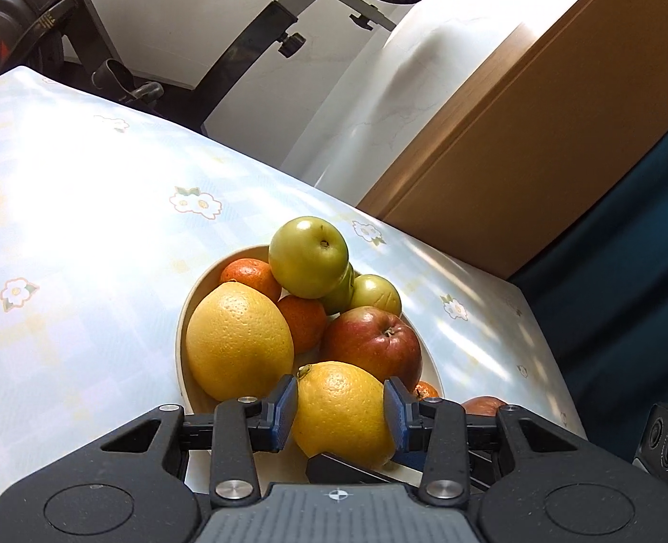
Relative to the camera, the spot at pixel (x=266, y=179) sits at a depth of 36.5 cm.
The spot at pixel (x=160, y=36) sits 70.7 cm from the camera.
The vector from the spot at pixel (x=87, y=60) to the spot at pixel (x=608, y=149) has a length of 94.1 cm.
Of the spot at pixel (x=608, y=149) and the spot at pixel (x=376, y=81), the one sitting further away is the spot at pixel (x=376, y=81).
Depth-wise, the spot at pixel (x=87, y=60) exceeds the spot at pixel (x=95, y=154) by 24.1 cm.
The spot at pixel (x=48, y=323) appears at a camera distance of 14.9 cm.
